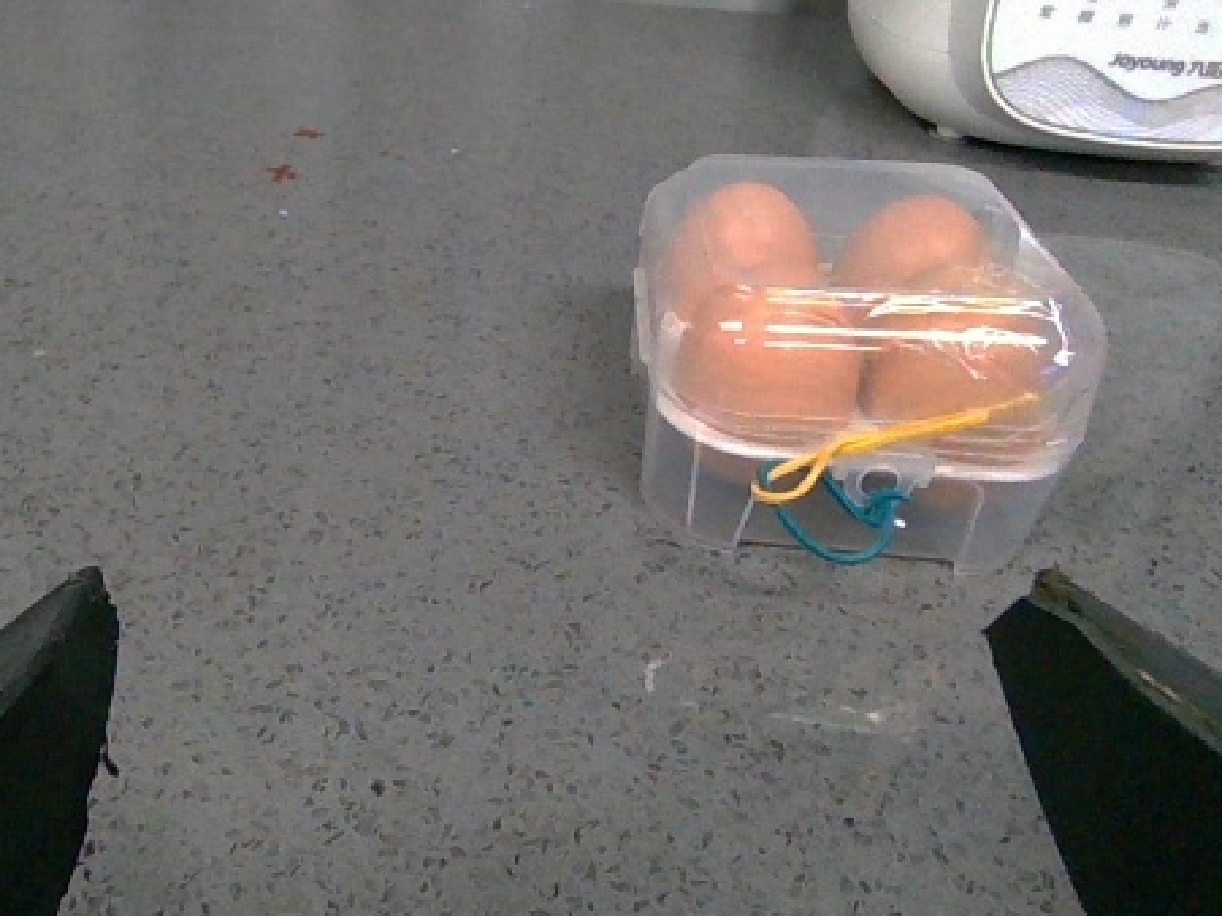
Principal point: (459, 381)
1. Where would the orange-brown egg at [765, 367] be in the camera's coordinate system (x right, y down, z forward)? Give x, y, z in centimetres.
(6.6, -0.3, 23.3)
